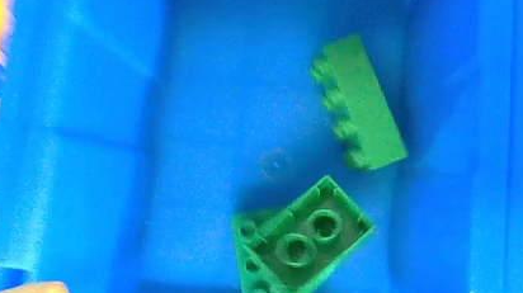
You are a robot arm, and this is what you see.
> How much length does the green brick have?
about 0.064m
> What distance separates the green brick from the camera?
about 0.234m
